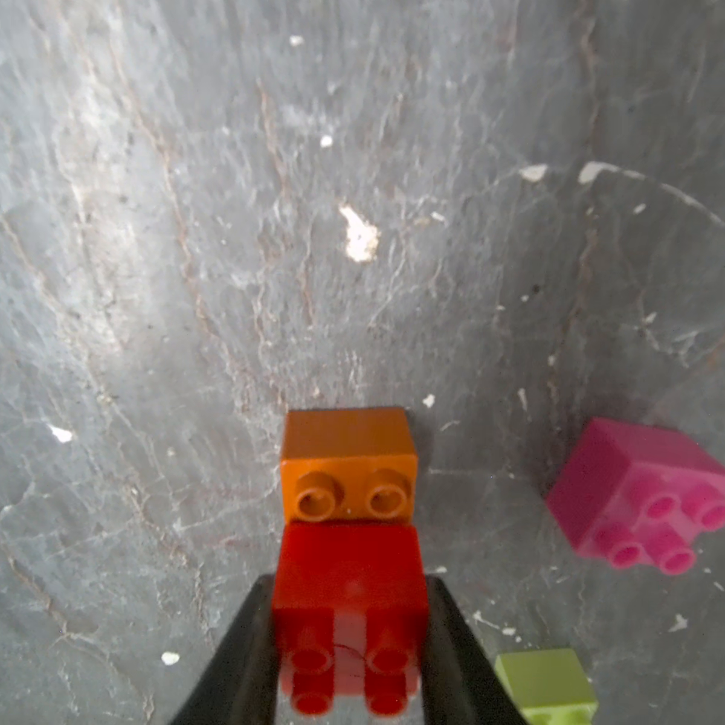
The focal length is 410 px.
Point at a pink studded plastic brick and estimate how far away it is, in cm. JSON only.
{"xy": [632, 477], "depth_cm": 10.2}
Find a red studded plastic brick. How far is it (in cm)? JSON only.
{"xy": [349, 565], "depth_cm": 8.6}
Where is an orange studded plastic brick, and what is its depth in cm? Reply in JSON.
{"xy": [349, 439], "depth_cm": 9.6}
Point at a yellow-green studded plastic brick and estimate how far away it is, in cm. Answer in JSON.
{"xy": [544, 684], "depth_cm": 15.8}
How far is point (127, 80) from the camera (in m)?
0.07
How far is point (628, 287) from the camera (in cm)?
9.9
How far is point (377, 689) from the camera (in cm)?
8.3
